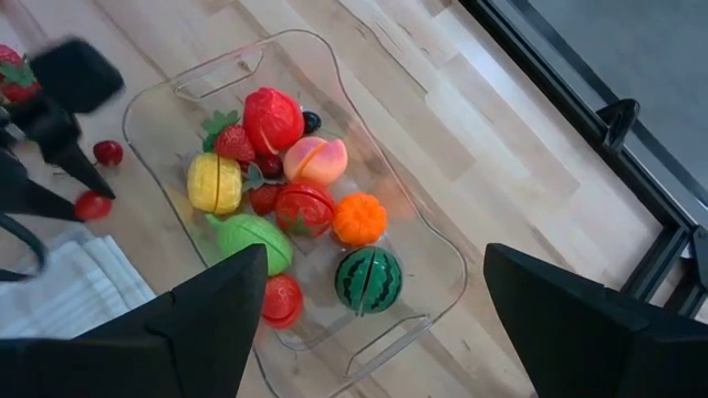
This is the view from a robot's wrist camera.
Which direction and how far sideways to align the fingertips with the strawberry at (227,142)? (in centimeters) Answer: Should be 12.1 centimeters to the left.
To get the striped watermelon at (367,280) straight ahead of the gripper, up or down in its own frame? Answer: It's down.
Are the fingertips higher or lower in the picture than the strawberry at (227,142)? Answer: In the picture, the fingertips appear lower than the strawberry at (227,142).
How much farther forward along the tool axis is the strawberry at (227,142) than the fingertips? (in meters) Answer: About 0.215 meters.
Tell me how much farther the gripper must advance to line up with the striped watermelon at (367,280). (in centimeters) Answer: Close to 16.5 centimeters.
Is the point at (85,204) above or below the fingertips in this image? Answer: In the image, the point at (85,204) is above the fingertips.
